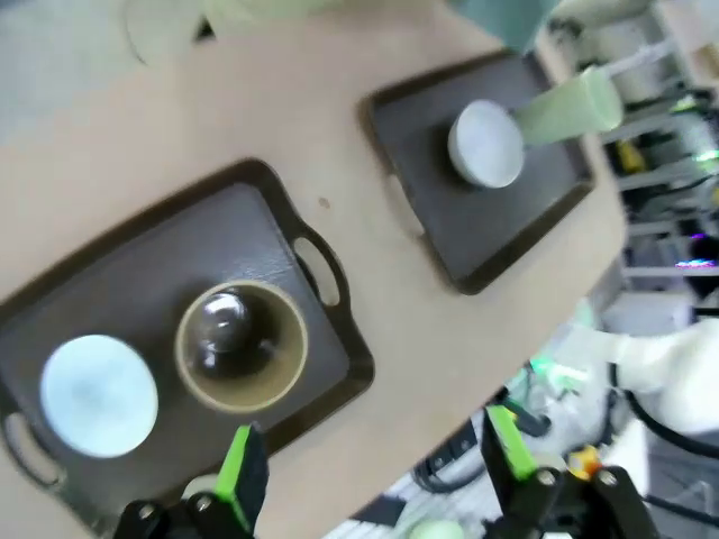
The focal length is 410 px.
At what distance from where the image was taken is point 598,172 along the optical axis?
68.9cm

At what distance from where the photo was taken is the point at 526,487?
88mm

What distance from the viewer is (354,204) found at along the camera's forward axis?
474 millimetres

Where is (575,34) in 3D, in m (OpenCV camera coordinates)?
(1.448, -1.618, 2.104)

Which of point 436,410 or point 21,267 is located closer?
point 21,267

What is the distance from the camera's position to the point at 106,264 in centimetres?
35.7

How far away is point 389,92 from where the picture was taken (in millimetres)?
469

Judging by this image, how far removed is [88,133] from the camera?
0.347 meters

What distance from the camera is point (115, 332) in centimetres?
35.9

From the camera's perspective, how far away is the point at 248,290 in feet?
0.937

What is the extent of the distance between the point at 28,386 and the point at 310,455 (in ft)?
1.091

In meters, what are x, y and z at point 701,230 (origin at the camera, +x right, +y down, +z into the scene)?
(1.748, -0.234, 1.539)

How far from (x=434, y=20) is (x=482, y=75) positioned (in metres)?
0.115

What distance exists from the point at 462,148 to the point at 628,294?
2.258 meters

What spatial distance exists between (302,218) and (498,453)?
14.67 inches

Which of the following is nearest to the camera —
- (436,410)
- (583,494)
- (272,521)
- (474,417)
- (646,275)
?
(583,494)

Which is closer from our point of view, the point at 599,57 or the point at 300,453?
the point at 300,453

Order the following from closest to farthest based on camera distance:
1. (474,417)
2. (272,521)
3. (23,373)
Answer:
(23,373) → (272,521) → (474,417)

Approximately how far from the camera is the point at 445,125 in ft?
1.732

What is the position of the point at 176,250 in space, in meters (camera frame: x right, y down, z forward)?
(-0.185, -0.026, 0.387)

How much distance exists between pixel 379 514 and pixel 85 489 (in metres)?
0.487

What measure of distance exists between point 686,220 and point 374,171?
2011 mm

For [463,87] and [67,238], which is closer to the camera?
[67,238]
